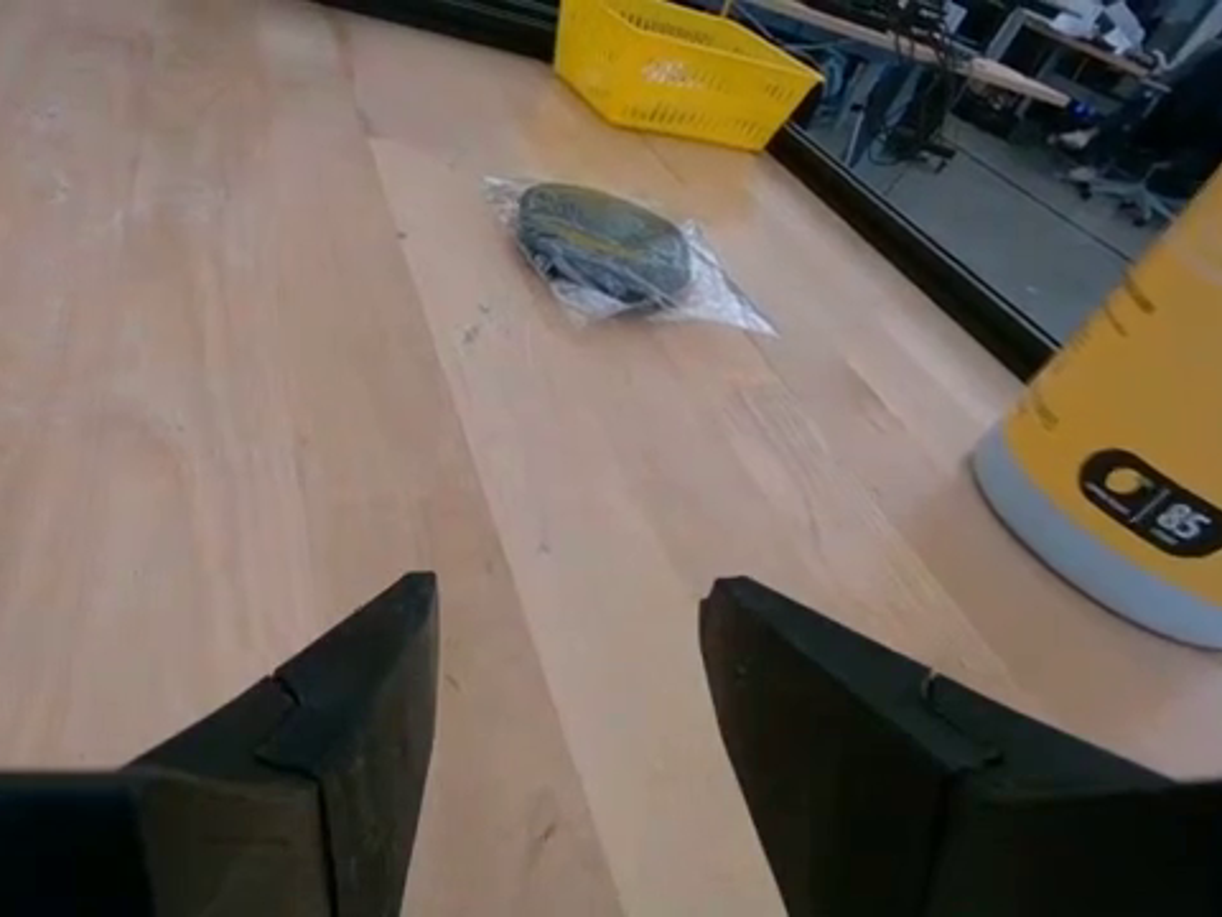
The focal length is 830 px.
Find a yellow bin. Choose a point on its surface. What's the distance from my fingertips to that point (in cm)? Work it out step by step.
Where the fingertips would meet: at (571, 607), depth ≈ 10.9 cm
Yellow bin: at (673, 72), depth ≈ 49.9 cm
Ahead = object depth - fingertip depth = 49.9 - 10.9 = 39.0 cm
Right of the fingertips ≈ 10.0 cm
Down from the fingertips ≈ -25.7 cm
Total distance = √(ahead² + right² + down²) = √(39.0² + 10.0² + (-25.7)²) = 47.8 cm
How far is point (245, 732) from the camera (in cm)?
6.4
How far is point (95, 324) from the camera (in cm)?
22.5
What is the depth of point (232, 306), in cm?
25.1
